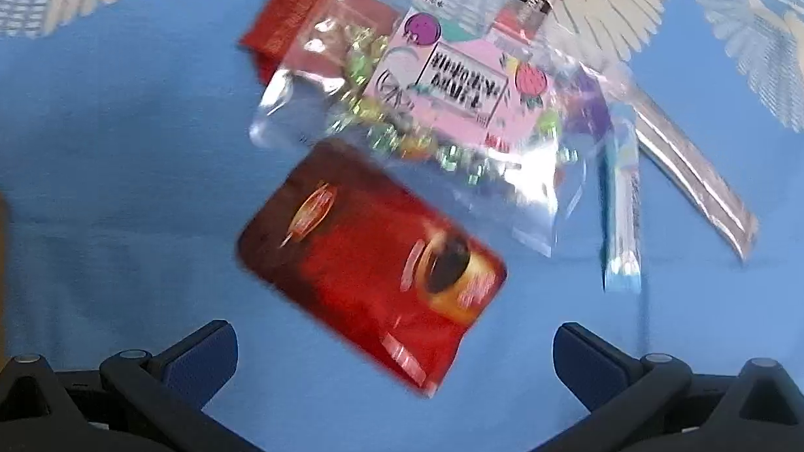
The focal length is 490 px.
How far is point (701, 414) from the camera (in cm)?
7.7
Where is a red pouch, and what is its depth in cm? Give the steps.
Location: (369, 275)
Opposite edges: (276, 191), (467, 332)
Span in pixels = √((467 - 276)² + (332 - 191)²) = 237 px
True span ≈ 11.0 cm
Distance = focal length · true span / span in pixels = 490 · 11.0 / 237 = 22.7 cm
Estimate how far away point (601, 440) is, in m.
0.07
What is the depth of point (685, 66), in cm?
29.6
